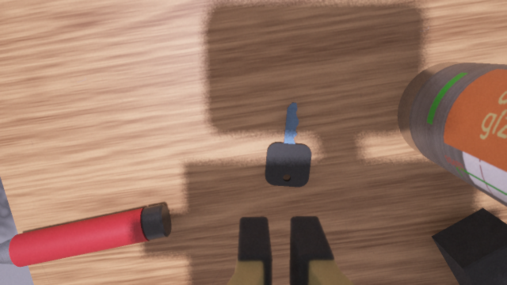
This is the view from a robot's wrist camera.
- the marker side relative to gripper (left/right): left
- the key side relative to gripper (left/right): right
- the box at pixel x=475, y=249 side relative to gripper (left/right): right
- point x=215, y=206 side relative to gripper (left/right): left
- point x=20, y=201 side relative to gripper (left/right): left
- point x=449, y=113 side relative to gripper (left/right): right
